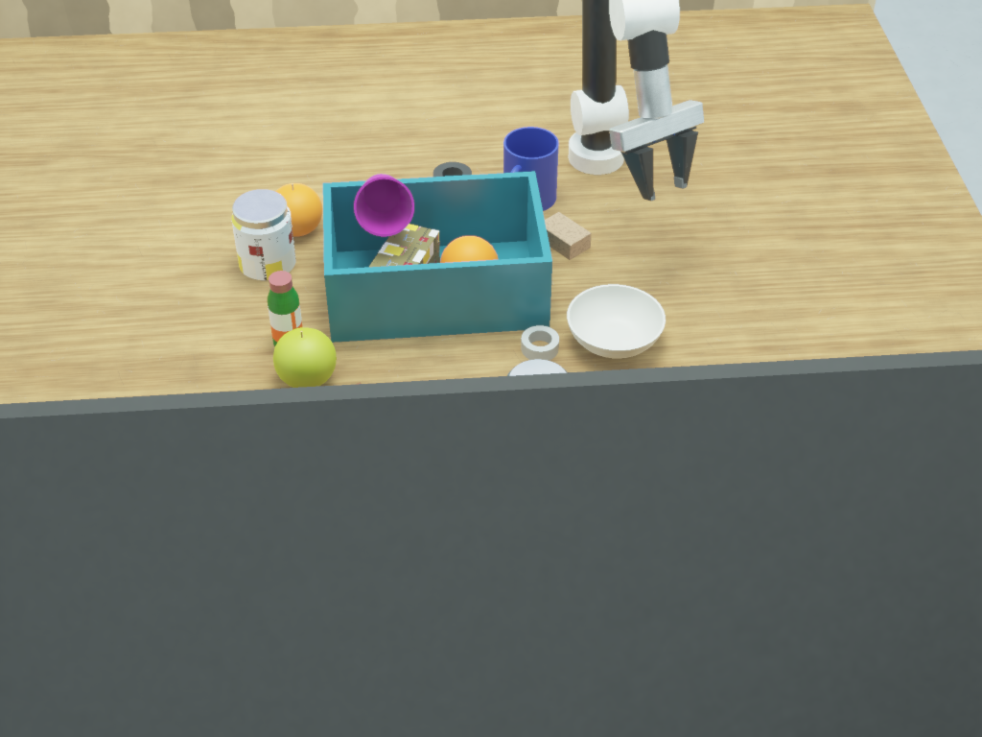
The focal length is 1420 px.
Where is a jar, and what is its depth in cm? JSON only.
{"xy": [263, 233], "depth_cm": 195.5}
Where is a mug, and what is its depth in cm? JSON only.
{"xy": [534, 158], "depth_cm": 206.3}
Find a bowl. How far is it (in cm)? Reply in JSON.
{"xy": [616, 320], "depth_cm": 195.3}
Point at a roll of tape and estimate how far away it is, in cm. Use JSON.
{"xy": [540, 336], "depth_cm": 192.5}
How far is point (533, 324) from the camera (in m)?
1.940
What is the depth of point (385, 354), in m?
1.911
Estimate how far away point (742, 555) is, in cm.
160.2
